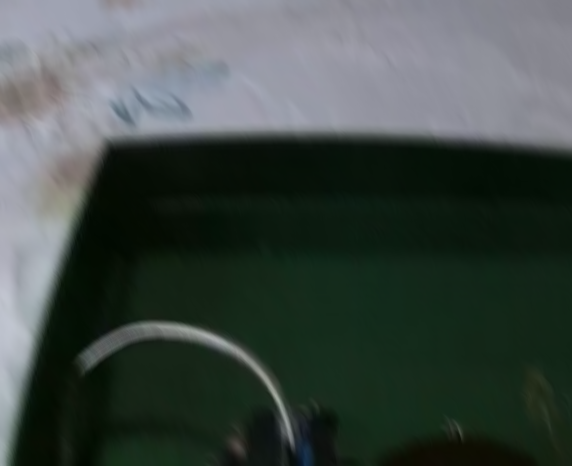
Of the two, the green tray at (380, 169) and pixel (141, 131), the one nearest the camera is the green tray at (380, 169).
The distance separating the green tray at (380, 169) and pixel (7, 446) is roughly 16 centimetres.
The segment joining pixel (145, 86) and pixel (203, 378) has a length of 19 centimetres.
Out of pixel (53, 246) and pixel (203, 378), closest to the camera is pixel (203, 378).
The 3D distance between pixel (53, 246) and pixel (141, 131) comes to 8 centimetres.
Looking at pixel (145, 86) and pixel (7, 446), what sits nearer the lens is pixel (7, 446).
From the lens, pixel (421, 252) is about 19 centimetres away.
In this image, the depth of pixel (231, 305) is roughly 17 centimetres.
